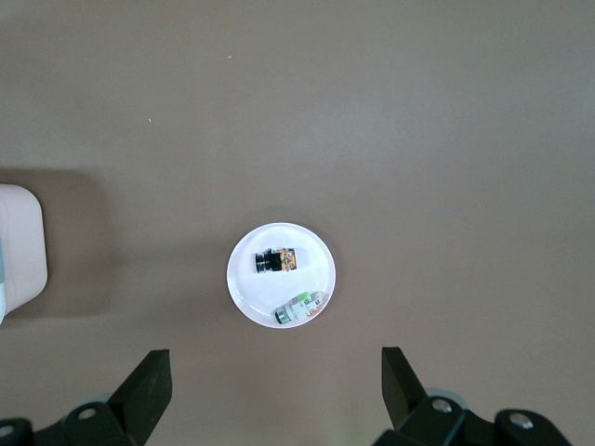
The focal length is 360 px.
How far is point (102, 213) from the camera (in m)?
0.609
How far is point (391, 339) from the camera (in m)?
0.648
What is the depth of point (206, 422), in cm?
65.8
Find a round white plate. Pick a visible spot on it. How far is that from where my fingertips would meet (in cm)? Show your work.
Where the fingertips would meet: pixel (275, 355), depth ≈ 16.4 cm
Round white plate: pixel (257, 293), depth ≈ 63.0 cm
Ahead = object depth - fingertip depth = 63.0 - 16.4 = 46.6 cm
Right of the fingertips ≈ -6.3 cm
Down from the fingertips ≈ 6.0 cm
Total distance = sqrt(ahead^2 + right^2 + down^2) = sqrt(46.6^2 + (-6.3)^2 + 6.0^2) = 47.4 cm
